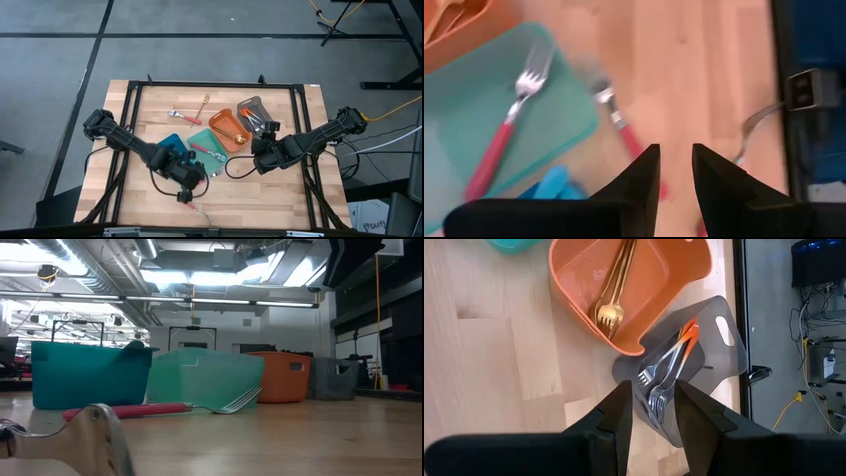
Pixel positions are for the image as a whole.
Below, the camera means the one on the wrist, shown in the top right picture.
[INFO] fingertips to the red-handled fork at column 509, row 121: 0.221 metres
